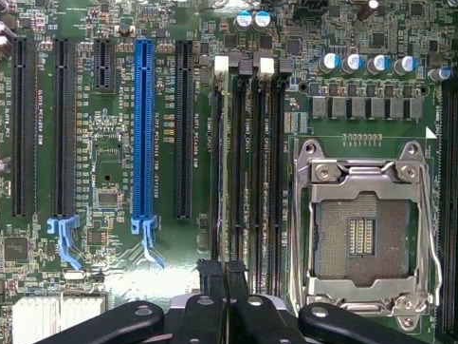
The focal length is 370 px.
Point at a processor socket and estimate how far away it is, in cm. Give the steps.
Location: (362, 237)
Edges: (290, 232), (435, 236)
Span in the image = √((435 − 290)² + (236 − 232)²) = 145 px
Real span ≈ 7.9 cm
Distance from the camera = focal length × real span / span in the image = 370 × 7.9 / 145 = 20.2 cm
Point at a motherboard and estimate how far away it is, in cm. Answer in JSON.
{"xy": [130, 124], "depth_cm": 19.7}
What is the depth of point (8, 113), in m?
0.194
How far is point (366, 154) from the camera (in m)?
0.202
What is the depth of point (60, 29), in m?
0.195
